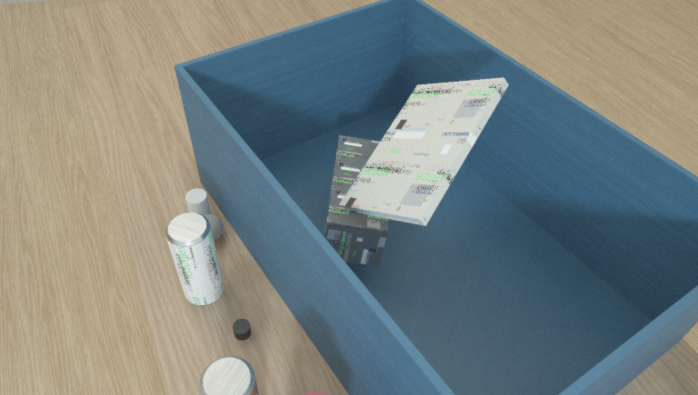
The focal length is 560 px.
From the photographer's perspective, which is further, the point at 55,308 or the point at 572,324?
the point at 55,308

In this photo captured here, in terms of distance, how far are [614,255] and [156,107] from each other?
802 millimetres

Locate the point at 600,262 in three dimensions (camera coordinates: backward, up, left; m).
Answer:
(-0.777, -0.091, -0.348)

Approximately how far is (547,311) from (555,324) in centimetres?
2.0

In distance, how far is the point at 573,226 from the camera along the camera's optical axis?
791mm

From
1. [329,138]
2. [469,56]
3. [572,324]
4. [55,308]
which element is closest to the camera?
[572,324]

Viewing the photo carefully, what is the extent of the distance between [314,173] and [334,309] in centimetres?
37.2

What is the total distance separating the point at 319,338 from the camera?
669 millimetres

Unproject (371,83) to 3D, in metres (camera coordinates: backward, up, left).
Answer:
(-0.972, 0.200, -0.039)

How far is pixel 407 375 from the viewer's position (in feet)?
1.57

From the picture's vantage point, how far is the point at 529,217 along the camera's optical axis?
86.2cm

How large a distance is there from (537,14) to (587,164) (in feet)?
7.20

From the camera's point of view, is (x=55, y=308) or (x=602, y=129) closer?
(x=602, y=129)

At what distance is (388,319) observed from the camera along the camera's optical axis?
1.577 feet

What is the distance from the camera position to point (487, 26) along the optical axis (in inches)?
101.62

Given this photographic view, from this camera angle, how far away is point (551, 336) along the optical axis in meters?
0.72

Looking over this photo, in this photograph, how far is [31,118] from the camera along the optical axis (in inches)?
79.72

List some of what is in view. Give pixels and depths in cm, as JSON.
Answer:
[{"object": "box", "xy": [350, 226], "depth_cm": 68.7}, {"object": "can", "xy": [195, 258], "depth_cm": 66.0}, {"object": "book", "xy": [423, 150], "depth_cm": 66.2}, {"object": "cylinder", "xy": [197, 202], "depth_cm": 79.4}]
